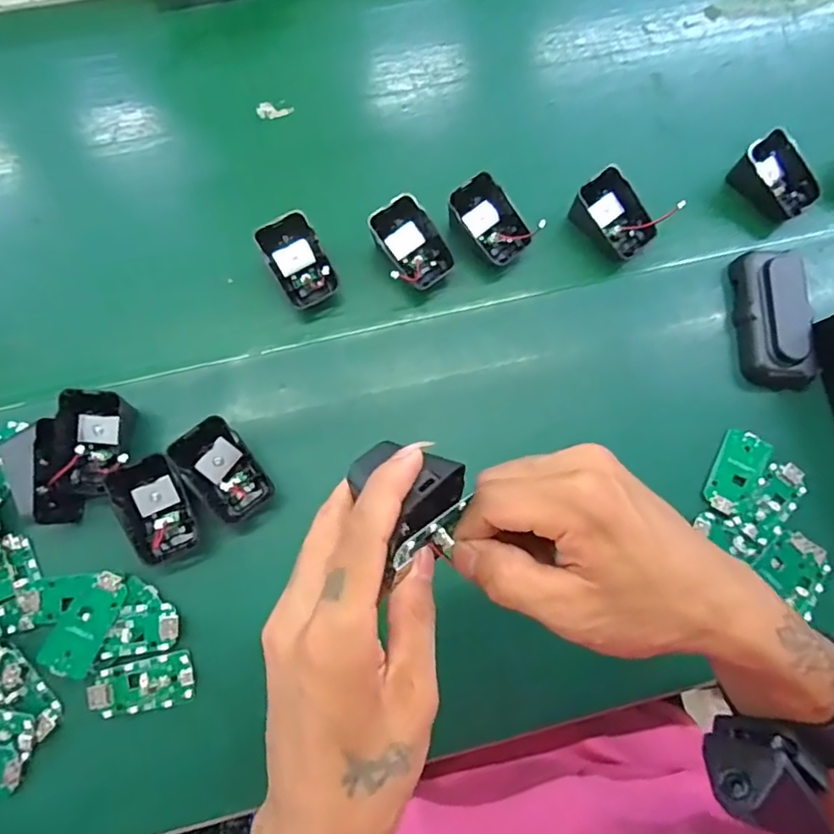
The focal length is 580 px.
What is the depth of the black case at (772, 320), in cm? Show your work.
Opposite edges: (765, 250), (779, 390)
Real size ~ 10.9 cm
Apparent size = sqrt((779 - 765)**2 + (390 - 250)**2) = 141 px
Depth = focal length * real size / apparent size = 580 * 10.9 / 141 = 44.8 cm
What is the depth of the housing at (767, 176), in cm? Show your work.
Opposite edges: (748, 147), (803, 212)
Real size ~ 7.1 cm
Apparent size = sqrt((803 - 748)**2 + (212 - 147)**2) = 85 px
Depth = focal length * real size / apparent size = 580 * 7.1 / 85 = 48.4 cm
